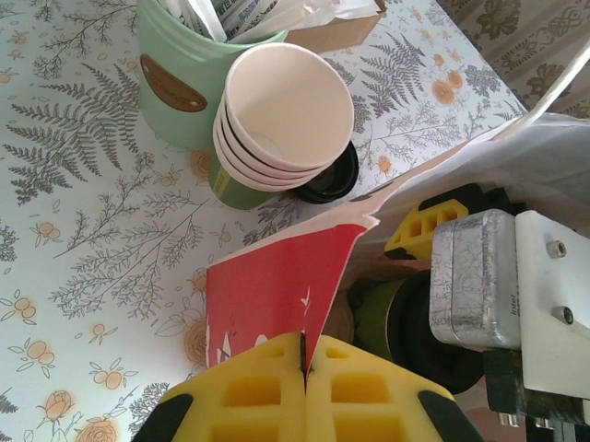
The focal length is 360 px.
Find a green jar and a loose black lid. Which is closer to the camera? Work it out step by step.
Green jar: at (175, 83), depth ≈ 26.4 cm
Loose black lid: at (334, 175), depth ≈ 39.4 cm
Compare the depths: 26.4 < 39.4
Closer to the camera: green jar
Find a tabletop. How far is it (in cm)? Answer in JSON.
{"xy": [92, 230], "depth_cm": 30.9}
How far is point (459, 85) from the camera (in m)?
0.55
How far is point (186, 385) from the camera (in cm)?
6.7
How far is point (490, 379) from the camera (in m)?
0.14
